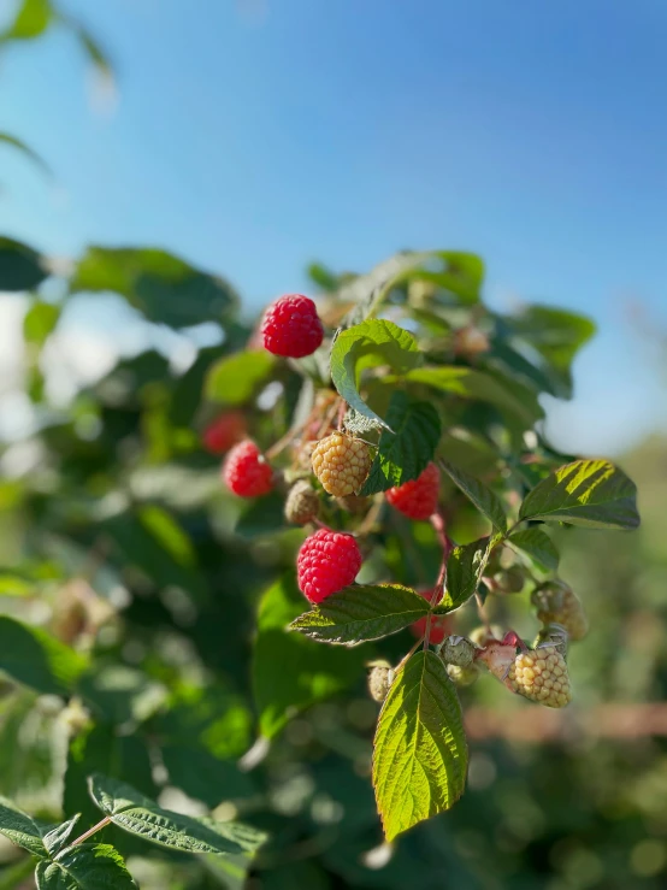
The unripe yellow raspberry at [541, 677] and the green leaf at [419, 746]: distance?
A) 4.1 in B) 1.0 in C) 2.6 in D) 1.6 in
D)

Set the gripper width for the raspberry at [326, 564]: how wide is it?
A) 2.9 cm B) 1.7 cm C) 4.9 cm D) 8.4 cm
B)

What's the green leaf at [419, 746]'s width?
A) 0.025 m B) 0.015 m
A)

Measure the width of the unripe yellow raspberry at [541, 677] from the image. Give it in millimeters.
14 mm

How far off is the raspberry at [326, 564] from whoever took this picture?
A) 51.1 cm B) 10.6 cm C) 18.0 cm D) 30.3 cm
D)

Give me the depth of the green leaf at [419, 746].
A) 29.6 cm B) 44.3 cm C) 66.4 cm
A)

